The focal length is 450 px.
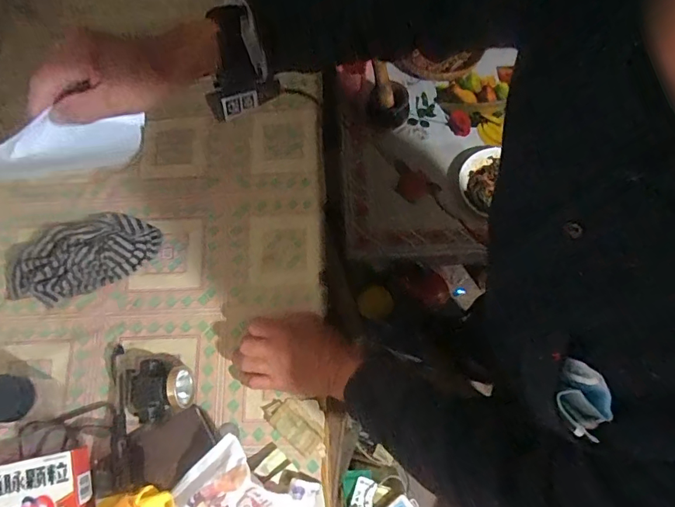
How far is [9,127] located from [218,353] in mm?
519

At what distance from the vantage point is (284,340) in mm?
525

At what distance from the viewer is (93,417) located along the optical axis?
543 mm

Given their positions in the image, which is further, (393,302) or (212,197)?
(393,302)

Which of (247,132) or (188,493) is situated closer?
(188,493)

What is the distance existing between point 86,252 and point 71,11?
0.514m

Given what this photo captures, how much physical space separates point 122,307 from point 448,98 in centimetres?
93.1

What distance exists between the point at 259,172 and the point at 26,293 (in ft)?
1.114

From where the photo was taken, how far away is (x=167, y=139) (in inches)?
25.84

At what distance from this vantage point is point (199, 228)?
615 mm

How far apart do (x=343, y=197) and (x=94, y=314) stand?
1.951ft

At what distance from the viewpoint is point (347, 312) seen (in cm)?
79.9

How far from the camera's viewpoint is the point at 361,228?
101.1cm

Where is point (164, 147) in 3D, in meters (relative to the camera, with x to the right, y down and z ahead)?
(-0.249, -0.152, 0.650)

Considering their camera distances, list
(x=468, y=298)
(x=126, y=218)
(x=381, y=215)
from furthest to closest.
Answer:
(x=468, y=298), (x=381, y=215), (x=126, y=218)

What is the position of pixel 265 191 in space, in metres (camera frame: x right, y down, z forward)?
(-0.098, -0.085, 0.622)

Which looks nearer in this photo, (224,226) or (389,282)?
(224,226)

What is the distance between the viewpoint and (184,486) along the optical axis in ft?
1.598

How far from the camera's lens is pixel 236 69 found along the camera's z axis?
42.3 cm

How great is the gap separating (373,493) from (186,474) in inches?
25.28

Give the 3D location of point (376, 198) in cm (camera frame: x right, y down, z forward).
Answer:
(9.2, -12.7, 105.3)

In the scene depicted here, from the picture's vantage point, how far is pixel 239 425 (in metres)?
0.534

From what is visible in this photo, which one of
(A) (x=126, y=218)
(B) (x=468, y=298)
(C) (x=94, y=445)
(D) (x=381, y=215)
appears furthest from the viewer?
(B) (x=468, y=298)
